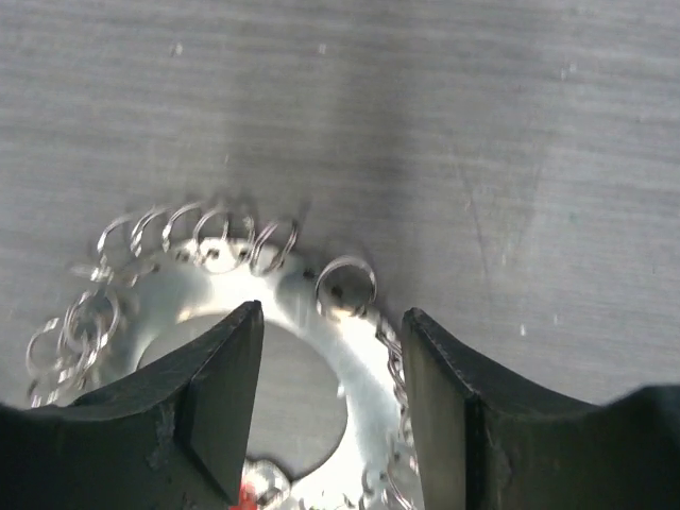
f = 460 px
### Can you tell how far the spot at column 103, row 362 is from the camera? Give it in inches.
approximately 7.1 inches

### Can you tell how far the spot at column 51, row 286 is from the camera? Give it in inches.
approximately 6.8 inches

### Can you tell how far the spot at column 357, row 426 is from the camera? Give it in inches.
approximately 7.2 inches

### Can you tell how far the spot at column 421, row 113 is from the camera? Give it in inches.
approximately 5.5 inches

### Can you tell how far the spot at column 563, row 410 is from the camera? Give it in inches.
approximately 2.6 inches

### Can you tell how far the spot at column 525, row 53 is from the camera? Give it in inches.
approximately 5.2 inches

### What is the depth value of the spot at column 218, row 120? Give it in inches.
approximately 5.8 inches

